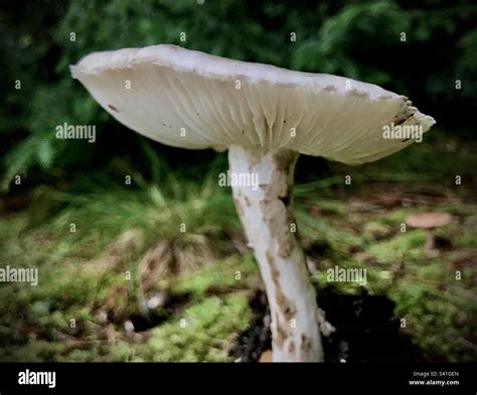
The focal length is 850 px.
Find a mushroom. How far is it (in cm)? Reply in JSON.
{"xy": [255, 148], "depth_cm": 25.6}
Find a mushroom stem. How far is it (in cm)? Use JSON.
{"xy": [277, 249], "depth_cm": 26.0}
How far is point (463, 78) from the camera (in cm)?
31.8
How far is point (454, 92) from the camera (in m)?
0.32
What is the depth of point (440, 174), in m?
0.31
